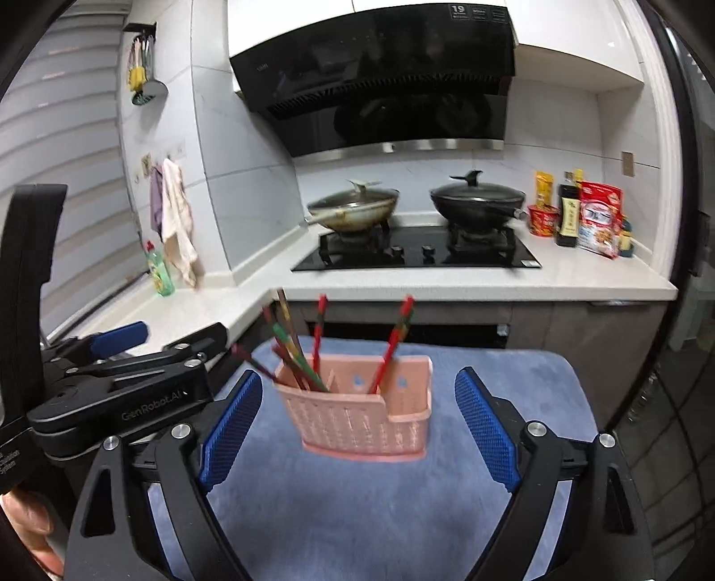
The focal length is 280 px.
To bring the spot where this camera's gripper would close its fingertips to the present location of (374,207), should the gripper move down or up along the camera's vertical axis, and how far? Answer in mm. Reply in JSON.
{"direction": "up", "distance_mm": 322}

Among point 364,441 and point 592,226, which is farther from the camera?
point 592,226

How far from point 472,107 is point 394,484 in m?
1.08

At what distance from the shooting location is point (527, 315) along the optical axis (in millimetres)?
634

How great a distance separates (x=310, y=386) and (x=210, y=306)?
564mm

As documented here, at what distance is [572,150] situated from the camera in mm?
791

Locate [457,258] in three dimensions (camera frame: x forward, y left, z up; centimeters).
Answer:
(76.6, -28.7, 12.3)

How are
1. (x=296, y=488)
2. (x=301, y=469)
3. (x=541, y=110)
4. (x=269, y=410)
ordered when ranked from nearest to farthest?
1. (x=296, y=488)
2. (x=301, y=469)
3. (x=269, y=410)
4. (x=541, y=110)

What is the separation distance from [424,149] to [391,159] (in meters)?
0.14

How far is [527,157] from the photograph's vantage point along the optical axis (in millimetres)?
882

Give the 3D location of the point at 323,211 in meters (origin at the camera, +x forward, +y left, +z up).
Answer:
(0.826, 0.111, 0.276)

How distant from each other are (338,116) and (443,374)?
94.4 centimetres

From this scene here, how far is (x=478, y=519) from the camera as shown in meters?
0.24

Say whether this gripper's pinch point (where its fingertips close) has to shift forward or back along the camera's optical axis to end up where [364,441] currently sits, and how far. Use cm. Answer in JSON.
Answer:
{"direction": "forward", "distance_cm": 19.8}

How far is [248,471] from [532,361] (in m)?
0.54

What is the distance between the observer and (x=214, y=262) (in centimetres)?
80.4

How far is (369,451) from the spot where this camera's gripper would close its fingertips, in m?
0.27

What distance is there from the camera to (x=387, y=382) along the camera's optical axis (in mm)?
341

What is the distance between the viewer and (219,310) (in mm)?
698

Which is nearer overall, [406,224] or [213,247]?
[213,247]

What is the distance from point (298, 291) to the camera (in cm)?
76.0

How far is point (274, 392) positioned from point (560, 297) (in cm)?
70.0

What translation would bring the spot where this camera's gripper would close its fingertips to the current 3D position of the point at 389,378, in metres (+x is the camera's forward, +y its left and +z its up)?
(0.208, -0.037, -0.061)

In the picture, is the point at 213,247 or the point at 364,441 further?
the point at 213,247

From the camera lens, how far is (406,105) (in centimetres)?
79.5

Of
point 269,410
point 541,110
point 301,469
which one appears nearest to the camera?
point 301,469

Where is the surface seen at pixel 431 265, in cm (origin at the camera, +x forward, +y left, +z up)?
(74.9, -20.0, 9.8)
